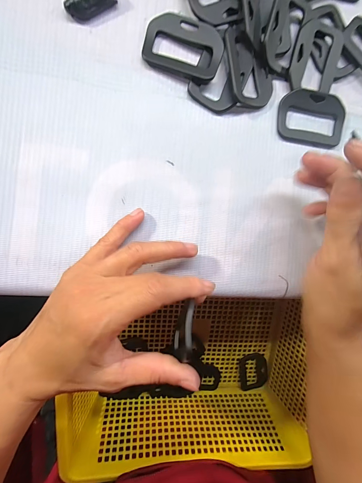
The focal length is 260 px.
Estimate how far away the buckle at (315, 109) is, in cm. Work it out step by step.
Edge pixels: (276, 117), (345, 117)
Physical span ≈ 5.9 cm
Span in the image = 345 - 276 = 69 px
Distance = focal length · physical span / span in the image = 260 · 5.9 / 69 = 22.2 cm
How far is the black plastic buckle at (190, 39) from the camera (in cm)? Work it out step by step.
Edge pixels: (145, 33), (221, 59)
Physical span ≈ 6.3 cm
Span in the image = √((221 - 145)² + (59 - 33)²) = 80 px
Distance = focal length · physical span / span in the image = 260 · 6.3 / 80 = 20.5 cm
